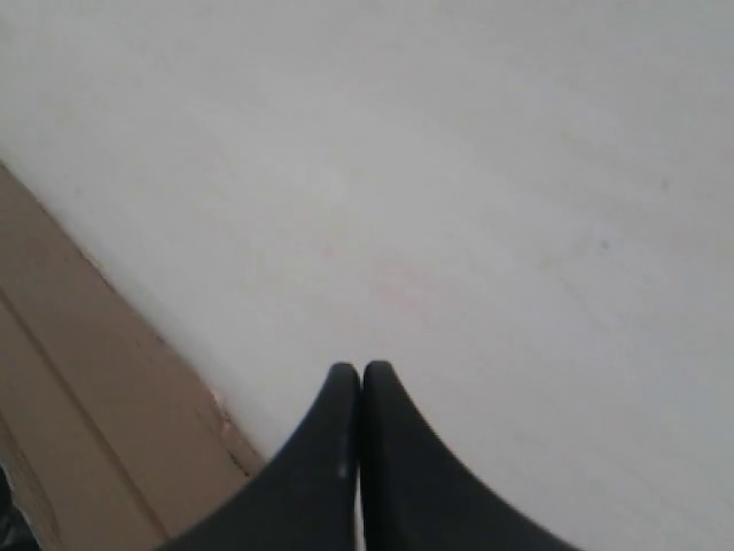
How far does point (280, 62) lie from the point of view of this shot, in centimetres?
Roughly 50.8 cm.
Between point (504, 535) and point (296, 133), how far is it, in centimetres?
Best guess: 42.8 cm.
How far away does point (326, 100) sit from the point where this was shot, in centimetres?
Approximately 46.8 cm.
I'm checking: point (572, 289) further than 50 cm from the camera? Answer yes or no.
No
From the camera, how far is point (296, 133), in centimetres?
46.4 cm from the camera.
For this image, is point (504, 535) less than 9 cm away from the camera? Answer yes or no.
Yes
